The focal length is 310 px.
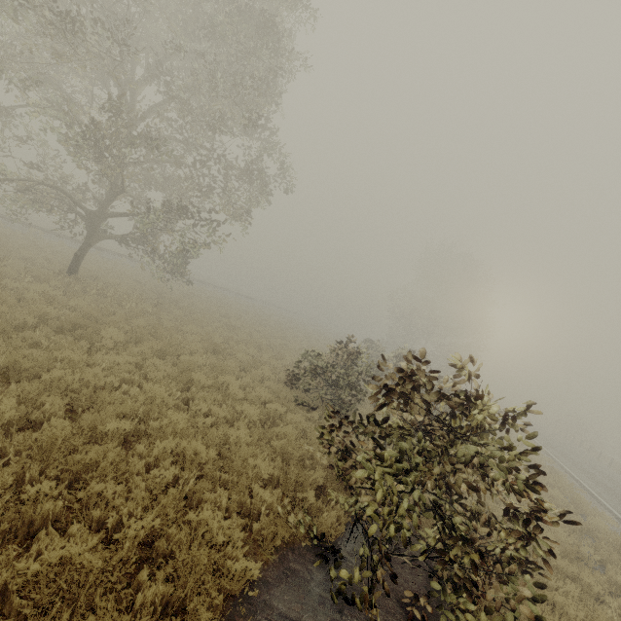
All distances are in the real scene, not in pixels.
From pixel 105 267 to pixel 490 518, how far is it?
25.9 metres

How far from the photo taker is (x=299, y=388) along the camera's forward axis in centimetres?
1204

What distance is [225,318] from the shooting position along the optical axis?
74.9 ft

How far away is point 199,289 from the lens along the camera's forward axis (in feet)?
111

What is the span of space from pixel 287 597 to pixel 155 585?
1.81 metres

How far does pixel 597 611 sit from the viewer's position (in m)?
5.50

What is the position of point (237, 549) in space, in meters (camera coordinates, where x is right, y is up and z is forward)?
(-0.98, -3.24, 4.21)

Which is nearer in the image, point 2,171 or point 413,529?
point 413,529

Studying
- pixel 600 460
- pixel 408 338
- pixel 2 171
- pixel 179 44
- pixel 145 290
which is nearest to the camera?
pixel 179 44

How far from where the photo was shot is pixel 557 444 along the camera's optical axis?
95.8ft

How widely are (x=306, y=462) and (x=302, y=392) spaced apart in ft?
15.7

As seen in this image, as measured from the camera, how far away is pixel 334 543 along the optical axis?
221 inches

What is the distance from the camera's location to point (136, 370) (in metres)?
8.53

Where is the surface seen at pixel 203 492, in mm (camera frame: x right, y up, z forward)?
(-1758, -3000, 5139)

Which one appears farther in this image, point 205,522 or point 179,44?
point 179,44

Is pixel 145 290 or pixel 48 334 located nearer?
pixel 48 334

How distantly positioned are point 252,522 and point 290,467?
1.19m

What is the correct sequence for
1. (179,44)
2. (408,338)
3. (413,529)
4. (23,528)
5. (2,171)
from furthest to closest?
(408,338) > (2,171) > (179,44) > (413,529) > (23,528)

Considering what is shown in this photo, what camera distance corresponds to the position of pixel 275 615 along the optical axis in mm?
3964

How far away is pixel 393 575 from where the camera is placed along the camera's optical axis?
3.47 m

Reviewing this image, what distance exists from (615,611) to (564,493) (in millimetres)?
8093
